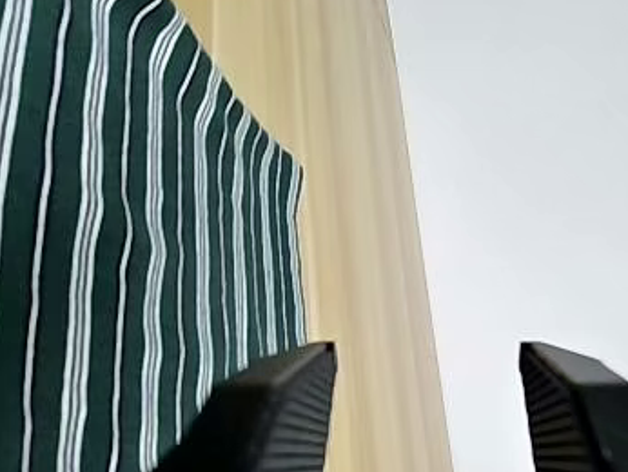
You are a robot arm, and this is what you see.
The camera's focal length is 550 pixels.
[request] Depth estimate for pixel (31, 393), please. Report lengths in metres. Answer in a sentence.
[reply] It's 0.167 meters away.
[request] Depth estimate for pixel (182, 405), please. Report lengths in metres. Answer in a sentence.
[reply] It's 0.228 meters away.
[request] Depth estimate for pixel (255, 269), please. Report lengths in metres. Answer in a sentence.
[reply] It's 0.319 meters away.
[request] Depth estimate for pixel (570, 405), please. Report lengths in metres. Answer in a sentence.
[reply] It's 0.064 meters away.
